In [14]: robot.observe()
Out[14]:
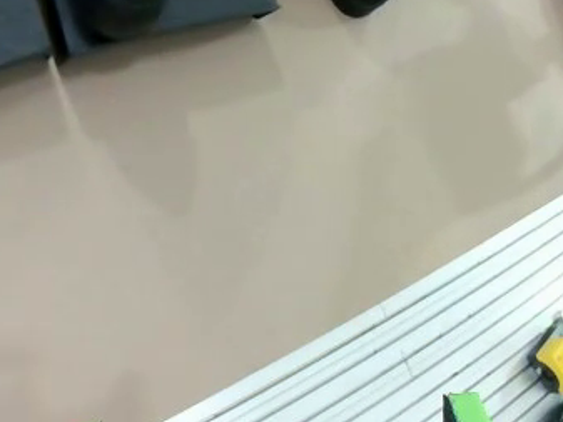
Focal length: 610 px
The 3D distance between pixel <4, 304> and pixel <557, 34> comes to 83.6 cm.
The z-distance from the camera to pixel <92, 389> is 50.2 cm.
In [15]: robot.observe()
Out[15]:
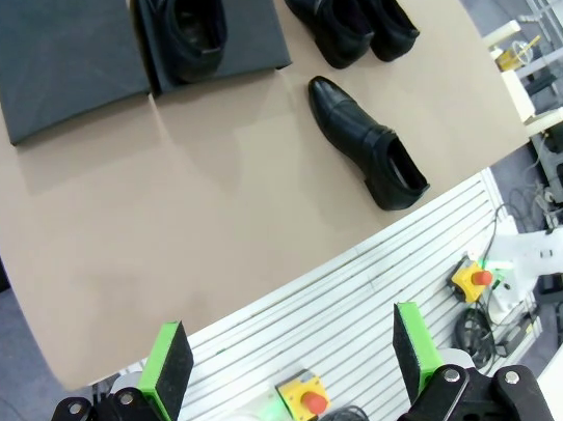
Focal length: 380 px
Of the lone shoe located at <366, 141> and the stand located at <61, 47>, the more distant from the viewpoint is the lone shoe.
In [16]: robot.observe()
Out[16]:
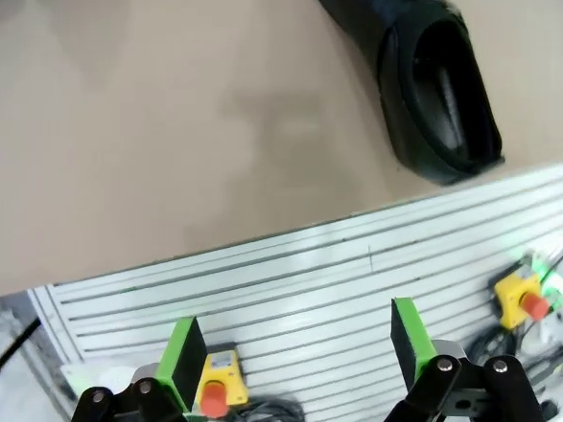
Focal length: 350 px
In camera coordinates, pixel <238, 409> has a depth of 50.4 cm.
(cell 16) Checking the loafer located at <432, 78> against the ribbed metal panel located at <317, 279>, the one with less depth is the loafer.
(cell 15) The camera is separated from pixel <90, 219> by 48.9 cm.
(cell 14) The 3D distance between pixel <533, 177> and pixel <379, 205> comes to 25.2 cm.
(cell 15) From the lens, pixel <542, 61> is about 215.2 cm away.
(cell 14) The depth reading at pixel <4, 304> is 48.9 cm.
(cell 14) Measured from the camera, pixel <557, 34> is 84.4 cm away.
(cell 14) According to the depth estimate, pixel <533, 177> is 75.6 cm from the camera.
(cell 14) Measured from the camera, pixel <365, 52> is 68.9 cm away.
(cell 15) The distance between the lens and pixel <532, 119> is 125.3 cm.
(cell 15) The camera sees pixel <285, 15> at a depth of 65.6 cm.
